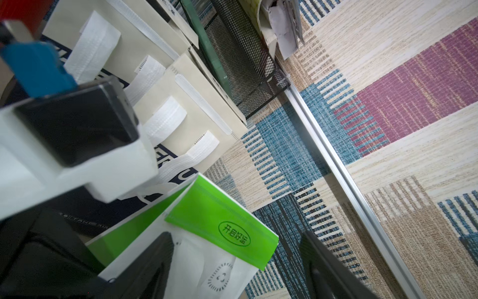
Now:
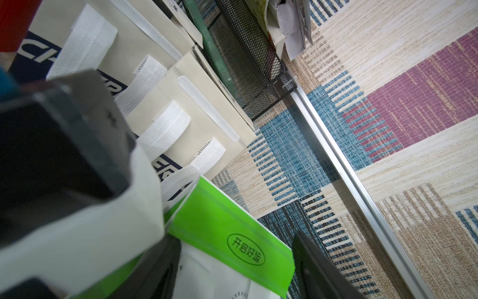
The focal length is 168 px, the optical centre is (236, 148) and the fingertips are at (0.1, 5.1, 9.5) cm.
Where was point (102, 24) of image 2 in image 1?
[107, 28]
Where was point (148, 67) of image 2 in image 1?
[148, 66]
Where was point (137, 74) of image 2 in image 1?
[138, 72]
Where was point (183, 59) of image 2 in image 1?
[180, 59]
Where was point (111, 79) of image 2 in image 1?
[115, 77]
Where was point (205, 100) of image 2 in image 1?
[200, 96]
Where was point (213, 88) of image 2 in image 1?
[207, 85]
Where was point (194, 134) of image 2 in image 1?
[190, 127]
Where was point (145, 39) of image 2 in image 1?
[145, 41]
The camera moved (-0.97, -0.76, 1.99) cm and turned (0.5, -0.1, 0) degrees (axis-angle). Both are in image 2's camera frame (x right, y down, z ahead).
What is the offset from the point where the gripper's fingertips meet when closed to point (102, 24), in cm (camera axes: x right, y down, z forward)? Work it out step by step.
Match in image 1: (107, 28)
Lens distortion: small
Corrected for the turn = (107, 28) rotated by (-0.5, 0.1, 0) degrees = (108, 30)
Disparity in x = 108 - 102 = 6 px, too small to triangulate
Depth: about 14.7 cm
Right of the camera: about -11.7 cm
Down from the camera: about -10.1 cm
Offset = (right, down, depth) - fingertips = (-11.7, -10.1, 14.7) - (0.1, 5.1, 9.5) = (-11.8, -15.2, 5.2) cm
Between the fingers? no
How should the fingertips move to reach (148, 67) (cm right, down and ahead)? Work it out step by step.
Match in image 1: (148, 66)
Lens distortion: small
Corrected for the turn = (148, 66) rotated by (-0.5, 0.1, 0) degrees = (149, 68)
Disparity in x = 149 - 148 = 1 px, too small to triangulate
Depth: about 18.8 cm
Right of the camera: about -9.8 cm
Down from the camera: about -8.4 cm
Offset = (right, down, depth) - fingertips = (-9.8, -8.4, 18.8) - (0.1, 5.1, 9.5) = (-9.9, -13.5, 9.3) cm
Between the fingers? no
